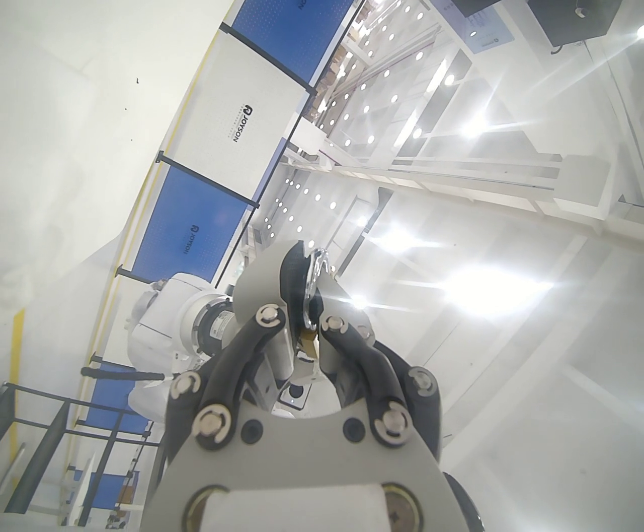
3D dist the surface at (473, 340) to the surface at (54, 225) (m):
4.6
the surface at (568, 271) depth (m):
2.9
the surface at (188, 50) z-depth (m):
0.4
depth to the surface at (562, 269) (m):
3.0
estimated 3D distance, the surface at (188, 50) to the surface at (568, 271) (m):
4.4
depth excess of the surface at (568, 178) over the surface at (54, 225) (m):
2.7
